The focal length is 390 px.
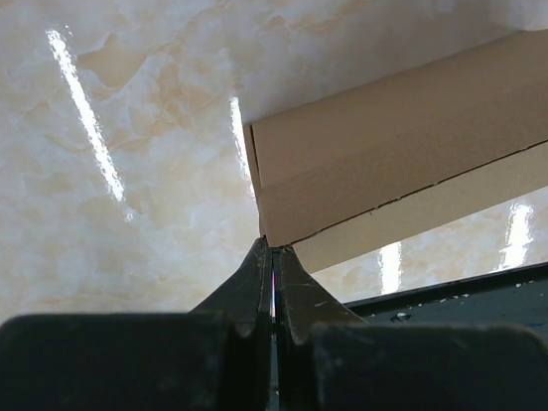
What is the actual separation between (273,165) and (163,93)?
0.11 m

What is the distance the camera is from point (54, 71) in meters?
0.24

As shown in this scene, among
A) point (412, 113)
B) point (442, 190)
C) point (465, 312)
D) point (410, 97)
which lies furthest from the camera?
point (465, 312)

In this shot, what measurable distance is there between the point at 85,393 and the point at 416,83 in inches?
9.45

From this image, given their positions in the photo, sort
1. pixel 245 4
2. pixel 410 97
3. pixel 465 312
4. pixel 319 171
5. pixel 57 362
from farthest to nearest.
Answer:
pixel 465 312, pixel 245 4, pixel 410 97, pixel 319 171, pixel 57 362

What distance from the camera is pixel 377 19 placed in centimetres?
24.6

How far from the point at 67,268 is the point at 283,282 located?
0.28 meters

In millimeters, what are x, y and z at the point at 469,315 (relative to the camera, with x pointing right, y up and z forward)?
(197, -111, 392)

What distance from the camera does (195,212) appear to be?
0.30m

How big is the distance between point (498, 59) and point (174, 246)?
260 millimetres

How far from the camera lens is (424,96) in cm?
20.6

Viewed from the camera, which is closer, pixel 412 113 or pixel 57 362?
pixel 57 362

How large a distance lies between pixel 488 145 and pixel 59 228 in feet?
0.95

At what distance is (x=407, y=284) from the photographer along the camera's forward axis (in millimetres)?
366

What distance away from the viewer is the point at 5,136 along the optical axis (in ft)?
0.84

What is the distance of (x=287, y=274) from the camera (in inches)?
4.10

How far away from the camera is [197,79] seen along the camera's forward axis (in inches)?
9.91

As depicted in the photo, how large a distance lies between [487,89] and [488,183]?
2.55 inches

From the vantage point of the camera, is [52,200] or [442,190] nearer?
[442,190]

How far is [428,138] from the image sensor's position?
0.543 ft

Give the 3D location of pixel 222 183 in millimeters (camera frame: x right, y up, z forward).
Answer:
(-38, 17, 291)

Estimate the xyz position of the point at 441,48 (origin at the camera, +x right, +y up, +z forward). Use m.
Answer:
(0.114, 0.107, 0.260)

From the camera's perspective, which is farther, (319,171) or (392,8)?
(392,8)
